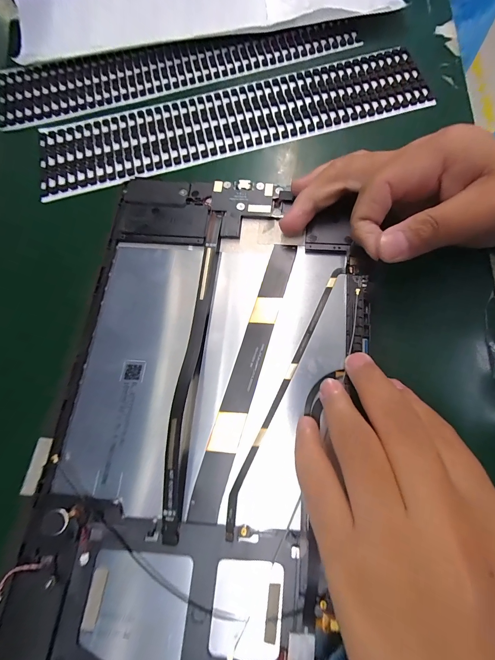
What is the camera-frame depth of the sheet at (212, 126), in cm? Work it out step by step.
Opposite edges: (39, 168), (420, 72)
Physical size across the line of sight ~ 30.8 cm
Apparent size = sqrt((420 - 39)**2 + (168 - 72)**2) = 393 px
Focal length ~ 280 px
Depth = focal length * physical size / apparent size = 280 * 30.8 / 393 = 21.9 cm
